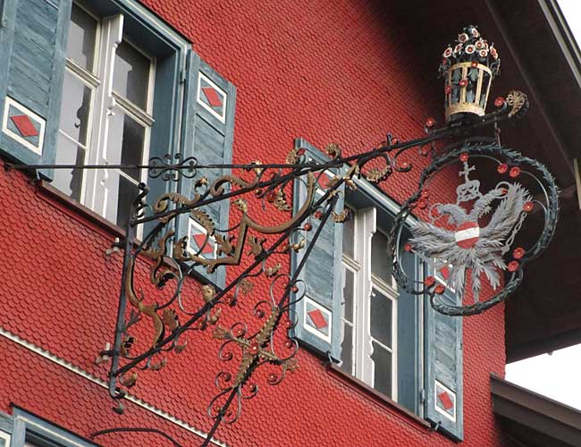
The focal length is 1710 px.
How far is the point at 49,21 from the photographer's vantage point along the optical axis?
9.20 meters

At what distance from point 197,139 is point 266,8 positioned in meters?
1.59

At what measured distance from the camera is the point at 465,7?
42.2 ft

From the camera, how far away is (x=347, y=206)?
12.0m

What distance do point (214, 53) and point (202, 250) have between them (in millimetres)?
1991

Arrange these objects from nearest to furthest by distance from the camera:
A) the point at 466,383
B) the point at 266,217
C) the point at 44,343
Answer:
the point at 44,343
the point at 266,217
the point at 466,383

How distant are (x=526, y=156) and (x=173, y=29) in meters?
4.00

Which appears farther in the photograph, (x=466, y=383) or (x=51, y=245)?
(x=466, y=383)

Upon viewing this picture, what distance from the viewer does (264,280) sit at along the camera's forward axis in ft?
34.7

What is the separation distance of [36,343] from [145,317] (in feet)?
3.25

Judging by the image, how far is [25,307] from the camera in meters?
8.58

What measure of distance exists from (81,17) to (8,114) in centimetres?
138

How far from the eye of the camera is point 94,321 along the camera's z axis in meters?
8.98

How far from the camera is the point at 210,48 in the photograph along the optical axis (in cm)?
1068

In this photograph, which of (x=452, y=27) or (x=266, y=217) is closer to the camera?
(x=266, y=217)

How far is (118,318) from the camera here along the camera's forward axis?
8977 millimetres

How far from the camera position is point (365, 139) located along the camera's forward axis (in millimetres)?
12188

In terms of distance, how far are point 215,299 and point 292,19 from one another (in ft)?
11.8

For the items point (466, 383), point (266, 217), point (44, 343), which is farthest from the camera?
point (466, 383)

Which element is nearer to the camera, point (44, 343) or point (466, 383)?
point (44, 343)

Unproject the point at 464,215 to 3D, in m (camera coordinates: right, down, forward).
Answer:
(0.88, -0.04, 8.60)

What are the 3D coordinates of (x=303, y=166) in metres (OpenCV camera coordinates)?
(0.06, -0.28, 8.30)

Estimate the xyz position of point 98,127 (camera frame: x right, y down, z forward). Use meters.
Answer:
(-1.09, -0.55, 9.70)
